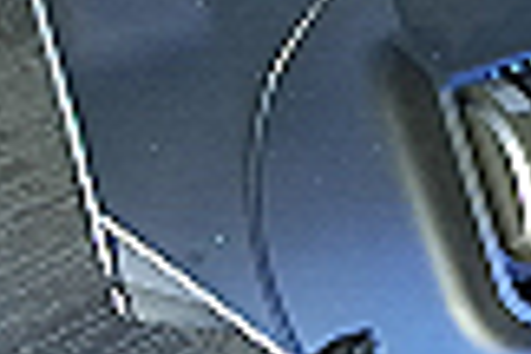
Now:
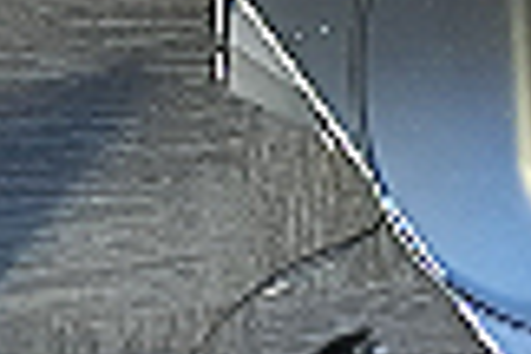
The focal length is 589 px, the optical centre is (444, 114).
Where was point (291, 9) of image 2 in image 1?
[180, 229]
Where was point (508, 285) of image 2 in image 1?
out of view
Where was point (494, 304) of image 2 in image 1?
out of view
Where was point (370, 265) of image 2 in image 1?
out of view
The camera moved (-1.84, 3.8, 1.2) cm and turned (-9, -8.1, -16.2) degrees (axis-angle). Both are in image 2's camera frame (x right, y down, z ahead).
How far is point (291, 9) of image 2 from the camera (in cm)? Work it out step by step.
Same point in image 1: (180, 229)
Lens distortion: small
With the camera's turn undone = (180, 229) rotated by (9, 8.1, 16.2) degrees = (268, 71)
Shift in y = 71 - 9 = 62 px
Pixels from centre = 71 - 114 = -43 px
Depth = (focal length · move down - pixels from centre · move ahead) / shift = (589 · 3.8 - (-43) · 1.2) / 62 = (2238.2 - (-51.6)) / 62 = 2289.8 / 62 = 36.9 cm
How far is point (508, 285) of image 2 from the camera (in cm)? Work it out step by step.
Same point in image 1: out of view, so can't triangulate
Depth ≈ 40.5 cm
